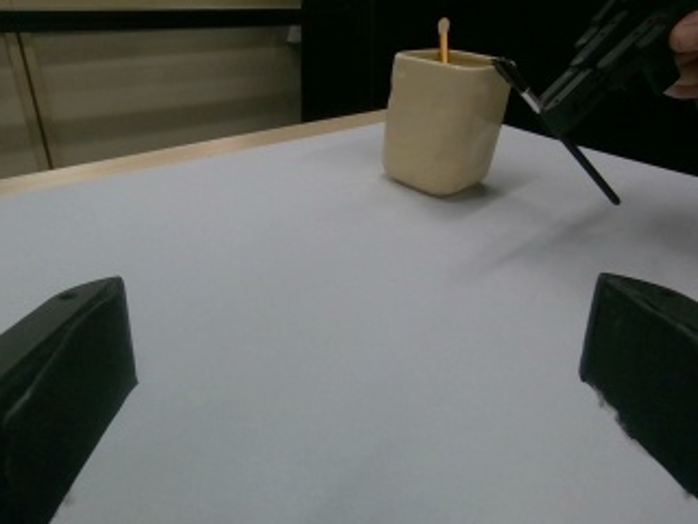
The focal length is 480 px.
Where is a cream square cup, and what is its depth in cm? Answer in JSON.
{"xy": [450, 97], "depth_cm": 37.1}
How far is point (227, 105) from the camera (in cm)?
173.1
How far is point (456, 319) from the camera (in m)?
0.274
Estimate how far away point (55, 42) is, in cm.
129.3
